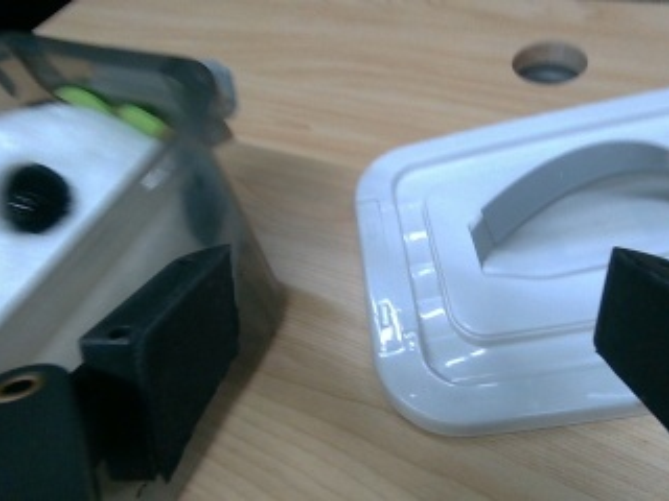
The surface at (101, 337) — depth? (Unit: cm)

6.7 cm

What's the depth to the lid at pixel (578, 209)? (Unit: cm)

22.5 cm

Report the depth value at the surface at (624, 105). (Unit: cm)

25.3 cm

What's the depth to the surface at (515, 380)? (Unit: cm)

18.5 cm

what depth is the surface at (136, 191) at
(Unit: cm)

15.9 cm

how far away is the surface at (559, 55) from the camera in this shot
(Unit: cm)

31.5 cm

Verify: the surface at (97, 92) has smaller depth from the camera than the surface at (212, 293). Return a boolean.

False

